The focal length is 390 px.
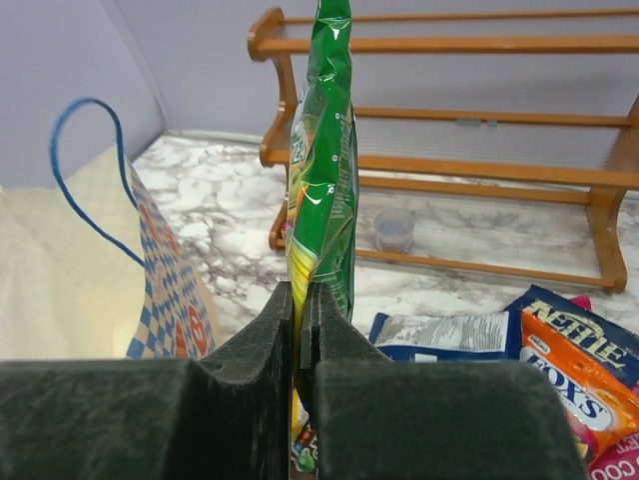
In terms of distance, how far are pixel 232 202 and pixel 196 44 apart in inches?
12.64

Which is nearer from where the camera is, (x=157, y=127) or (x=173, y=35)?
(x=173, y=35)

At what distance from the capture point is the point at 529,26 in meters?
0.447

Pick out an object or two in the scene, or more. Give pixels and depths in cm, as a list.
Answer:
- green-yellow packet [325, 150]: 12.3 cm

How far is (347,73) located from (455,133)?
18.84 inches

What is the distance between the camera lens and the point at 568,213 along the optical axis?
62.0cm

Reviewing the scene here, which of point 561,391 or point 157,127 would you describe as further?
point 157,127

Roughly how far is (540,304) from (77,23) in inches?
35.68

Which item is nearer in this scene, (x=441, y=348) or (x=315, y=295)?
(x=315, y=295)

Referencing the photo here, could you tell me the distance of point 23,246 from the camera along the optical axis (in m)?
0.403

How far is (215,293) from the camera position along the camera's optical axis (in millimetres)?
599

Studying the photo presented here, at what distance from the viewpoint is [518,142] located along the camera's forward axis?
546 millimetres

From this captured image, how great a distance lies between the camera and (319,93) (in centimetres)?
12.4

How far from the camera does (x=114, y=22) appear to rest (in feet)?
2.572

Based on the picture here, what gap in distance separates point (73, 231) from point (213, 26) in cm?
49.1

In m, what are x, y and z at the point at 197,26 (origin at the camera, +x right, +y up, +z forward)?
(-0.233, 0.403, 0.730)

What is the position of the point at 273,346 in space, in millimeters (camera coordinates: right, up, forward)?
(-11, -23, 86)

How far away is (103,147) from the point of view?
827 millimetres
